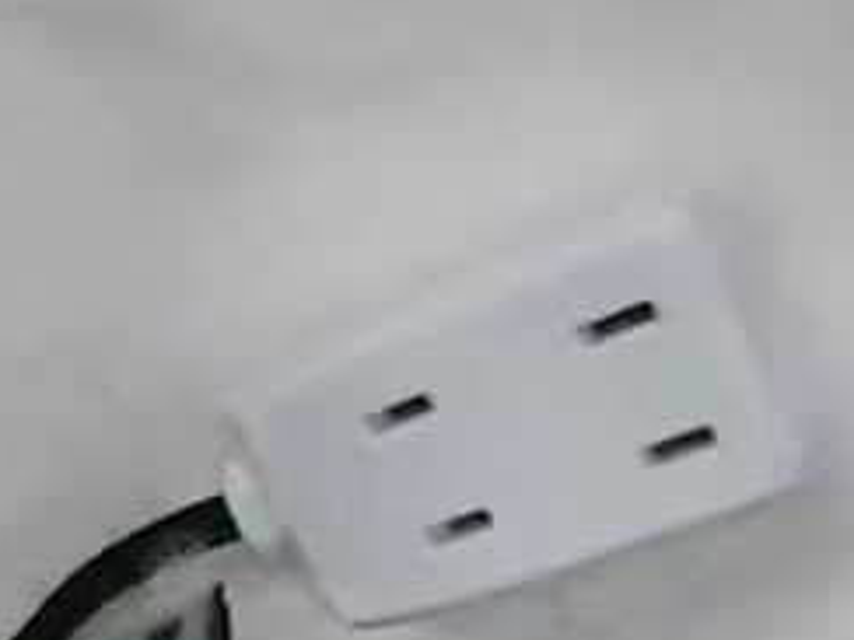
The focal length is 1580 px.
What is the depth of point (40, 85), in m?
0.169
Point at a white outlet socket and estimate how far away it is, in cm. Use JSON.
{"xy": [519, 421], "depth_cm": 13.9}
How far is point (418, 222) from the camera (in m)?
0.158
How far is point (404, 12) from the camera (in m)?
0.152
